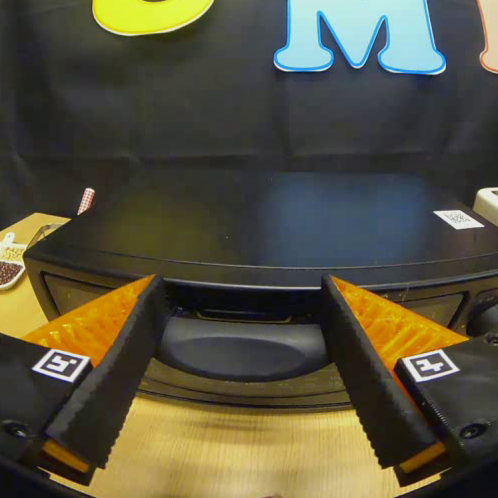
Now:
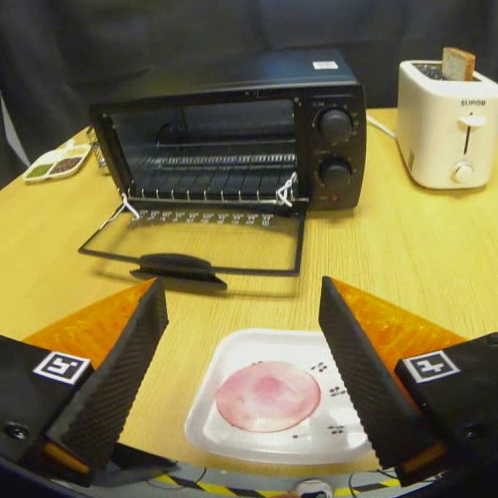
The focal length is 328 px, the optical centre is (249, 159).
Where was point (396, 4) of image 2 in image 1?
[445, 107]
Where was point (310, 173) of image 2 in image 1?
hidden
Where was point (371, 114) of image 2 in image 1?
hidden
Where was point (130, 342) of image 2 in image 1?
on the gripper
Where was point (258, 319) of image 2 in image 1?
out of view
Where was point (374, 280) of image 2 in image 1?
out of view
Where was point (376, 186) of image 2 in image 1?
hidden
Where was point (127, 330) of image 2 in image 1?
on the gripper
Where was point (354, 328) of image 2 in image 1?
on the gripper
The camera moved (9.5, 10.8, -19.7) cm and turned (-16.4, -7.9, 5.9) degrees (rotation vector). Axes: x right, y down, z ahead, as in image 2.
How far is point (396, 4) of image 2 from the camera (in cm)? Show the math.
Same point in image 1: (445, 107)
Lens distortion: too large to triangulate
Estimated depth ~ 66.2 cm
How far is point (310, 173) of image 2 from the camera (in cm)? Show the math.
Same point in image 1: hidden, so can't triangulate
Estimated depth ~ 37.8 cm
